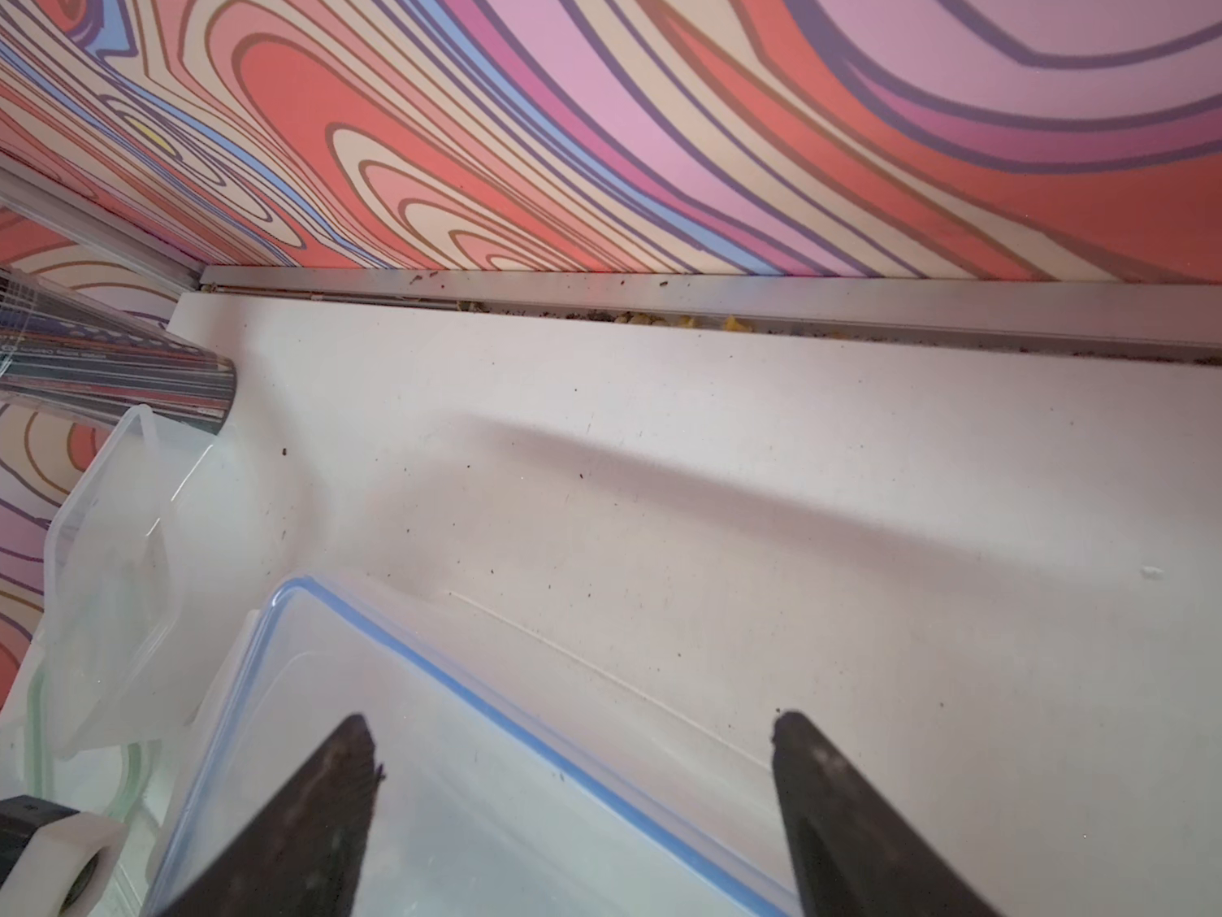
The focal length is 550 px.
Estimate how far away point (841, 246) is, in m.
0.25
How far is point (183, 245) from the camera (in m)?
0.59
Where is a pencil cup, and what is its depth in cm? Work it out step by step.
Position in the image: (71, 366)
Endpoints: (34, 408), (66, 290)
Apparent span = sqrt((66 - 34)^2 + (408 - 290)^2) = 122 px
True span: about 8.2 cm
Depth = focal length * true span / apparent span = 550 * 8.2 / 122 = 37.0 cm
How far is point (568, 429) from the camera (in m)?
0.28
